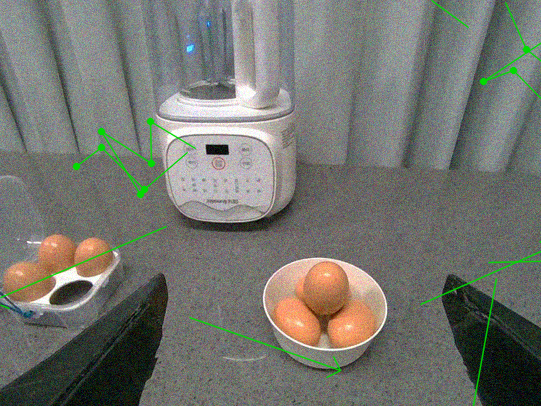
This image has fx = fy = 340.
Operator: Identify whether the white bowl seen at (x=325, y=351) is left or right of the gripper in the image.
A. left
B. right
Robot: B.
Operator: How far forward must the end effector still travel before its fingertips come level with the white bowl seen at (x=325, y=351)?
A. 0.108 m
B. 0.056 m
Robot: A.
